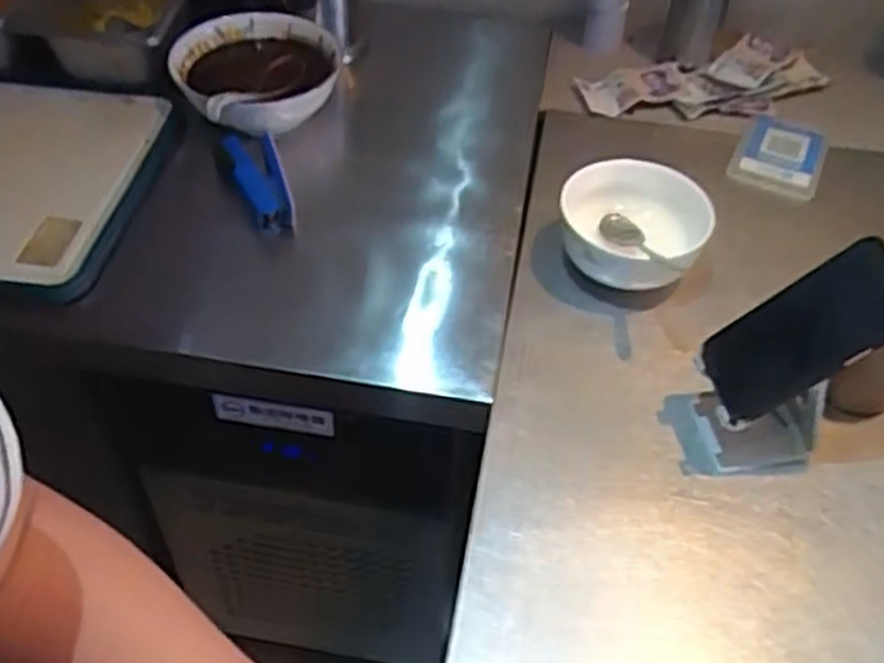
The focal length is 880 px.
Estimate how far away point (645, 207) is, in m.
0.751
